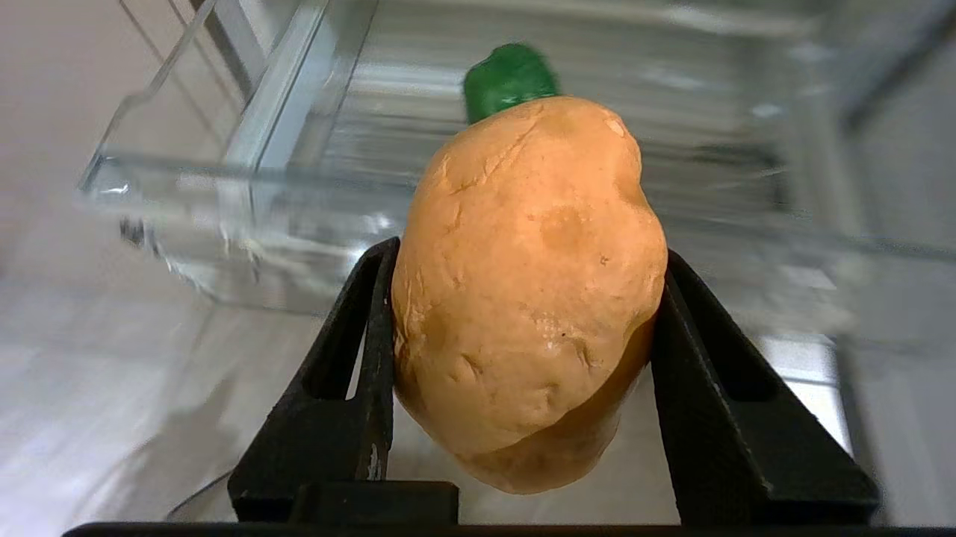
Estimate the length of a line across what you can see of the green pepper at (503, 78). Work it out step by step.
Real span ≈ 6.4 cm
Endpoints: (464, 92), (546, 64)
Apparent span = sqrt((546 - 464)^2 + (92 - 64)^2) = 87 px
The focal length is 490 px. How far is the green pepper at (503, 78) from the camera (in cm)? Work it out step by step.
Distance from the camera = focal length * real span / apparent span = 490 * 6.4 / 87 = 36.0 cm
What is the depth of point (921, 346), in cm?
29.3
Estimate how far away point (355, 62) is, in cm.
48.3
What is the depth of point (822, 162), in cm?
37.7
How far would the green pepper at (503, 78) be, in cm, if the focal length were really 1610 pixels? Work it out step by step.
Distance from the camera = focal length * real span / apparent span = 1610 * 6.4 / 87 = 118.4 cm
